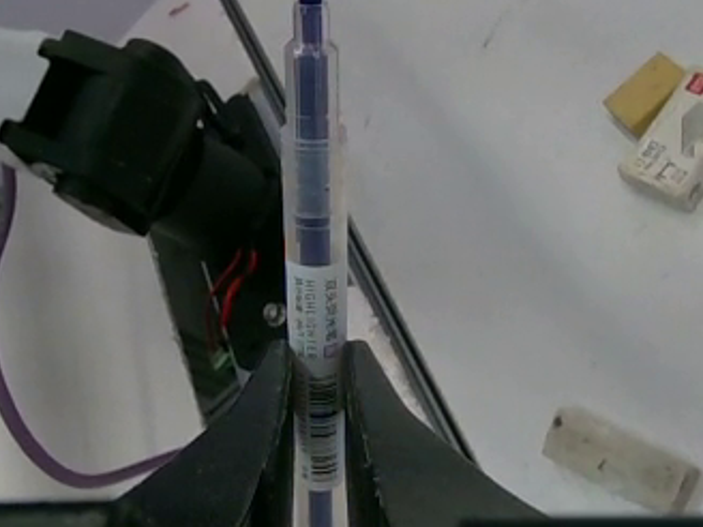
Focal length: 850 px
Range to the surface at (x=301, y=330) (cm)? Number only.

13.6

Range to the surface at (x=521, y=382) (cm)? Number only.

35.4

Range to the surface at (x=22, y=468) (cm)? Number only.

56.3

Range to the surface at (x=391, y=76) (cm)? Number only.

48.5

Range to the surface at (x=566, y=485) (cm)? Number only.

32.4

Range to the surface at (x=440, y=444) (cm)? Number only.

9.8

